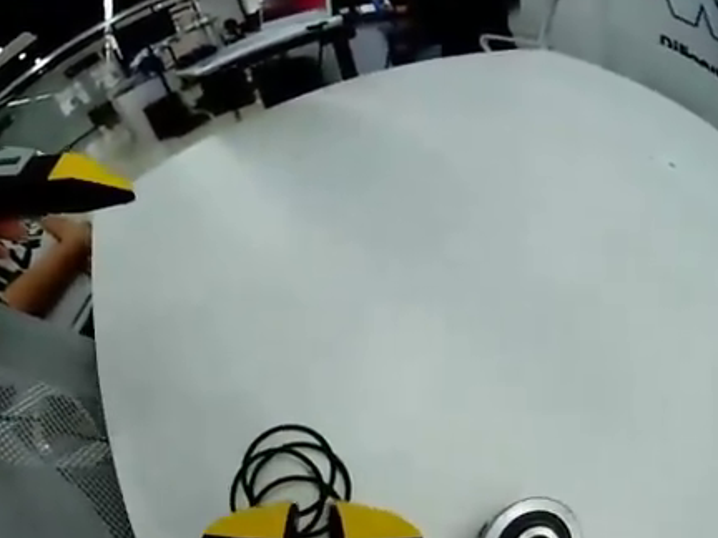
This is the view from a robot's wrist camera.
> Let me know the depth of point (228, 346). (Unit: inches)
7.2 in
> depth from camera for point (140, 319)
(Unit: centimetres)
21.0 cm
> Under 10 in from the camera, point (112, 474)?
yes
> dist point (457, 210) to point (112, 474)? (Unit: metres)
0.281 m
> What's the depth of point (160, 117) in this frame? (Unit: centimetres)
286.5 cm
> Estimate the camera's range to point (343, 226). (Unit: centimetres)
24.3 cm
